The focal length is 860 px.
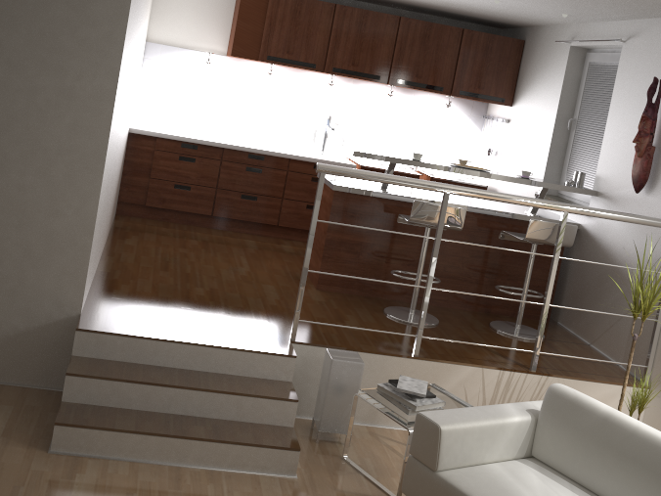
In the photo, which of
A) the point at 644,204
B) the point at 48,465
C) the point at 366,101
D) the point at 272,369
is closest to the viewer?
the point at 48,465

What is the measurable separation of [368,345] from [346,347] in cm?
18

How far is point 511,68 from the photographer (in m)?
8.03

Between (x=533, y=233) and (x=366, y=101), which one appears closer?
(x=533, y=233)

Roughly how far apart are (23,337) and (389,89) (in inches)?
190

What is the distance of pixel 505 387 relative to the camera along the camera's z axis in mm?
5393

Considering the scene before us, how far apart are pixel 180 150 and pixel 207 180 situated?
1.22 ft

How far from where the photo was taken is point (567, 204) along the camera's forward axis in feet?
17.1

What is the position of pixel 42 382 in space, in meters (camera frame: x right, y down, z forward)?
(-1.62, 0.75, 4.86)

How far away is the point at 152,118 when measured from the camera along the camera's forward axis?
813 centimetres

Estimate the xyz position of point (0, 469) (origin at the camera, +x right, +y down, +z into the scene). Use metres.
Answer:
(-1.49, 0.99, 3.94)

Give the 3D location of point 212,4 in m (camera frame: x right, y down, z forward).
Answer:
(-1.13, -2.34, 8.01)

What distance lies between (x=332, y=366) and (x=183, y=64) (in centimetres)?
429

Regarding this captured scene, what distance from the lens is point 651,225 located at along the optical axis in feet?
17.5

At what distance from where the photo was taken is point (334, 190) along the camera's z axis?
20.4ft

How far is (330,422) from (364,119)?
4.28m

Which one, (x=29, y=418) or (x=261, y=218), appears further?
(x=261, y=218)

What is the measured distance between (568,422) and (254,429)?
5.07ft

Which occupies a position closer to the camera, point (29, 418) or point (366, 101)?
point (29, 418)

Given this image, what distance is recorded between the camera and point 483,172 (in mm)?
6231

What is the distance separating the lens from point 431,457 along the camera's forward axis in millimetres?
3923

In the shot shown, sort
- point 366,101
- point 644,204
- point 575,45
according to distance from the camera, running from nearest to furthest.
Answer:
1. point 644,204
2. point 575,45
3. point 366,101

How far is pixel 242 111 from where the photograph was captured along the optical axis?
8.28 metres
